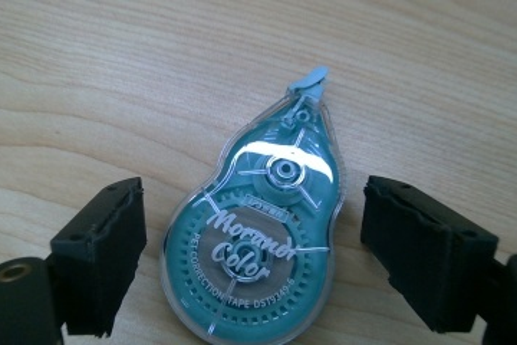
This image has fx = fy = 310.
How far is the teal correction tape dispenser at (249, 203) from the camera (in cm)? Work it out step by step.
Actual size ≈ 4.6 cm
Edge pixels: (188, 196), (336, 213)
Size in the image = √((336 - 188)² + (213 - 196)²) = 149 px
Distance from the camera = focal length × actual size / size in the image = 310 × 4.6 / 149 = 9.6 cm
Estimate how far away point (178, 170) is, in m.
0.11
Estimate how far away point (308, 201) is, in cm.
9.5
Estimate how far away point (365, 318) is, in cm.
9.9
